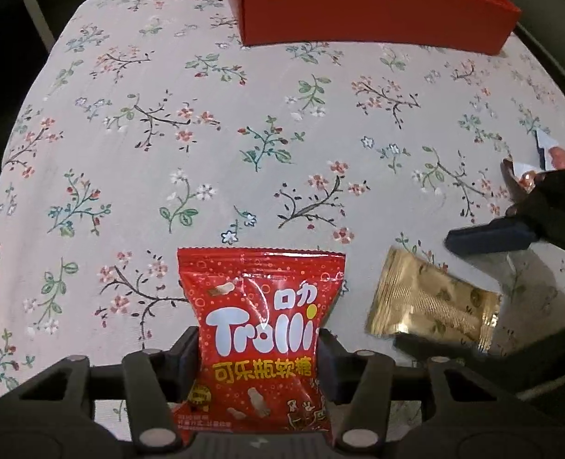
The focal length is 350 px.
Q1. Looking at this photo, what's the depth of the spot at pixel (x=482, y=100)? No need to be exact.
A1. 26 centimetres

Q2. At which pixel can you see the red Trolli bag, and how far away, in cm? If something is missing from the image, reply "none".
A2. (x=263, y=337), 14 centimetres

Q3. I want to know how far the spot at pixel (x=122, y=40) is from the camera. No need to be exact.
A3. 26 centimetres

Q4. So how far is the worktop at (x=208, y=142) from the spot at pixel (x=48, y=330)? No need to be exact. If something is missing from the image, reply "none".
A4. 15 centimetres

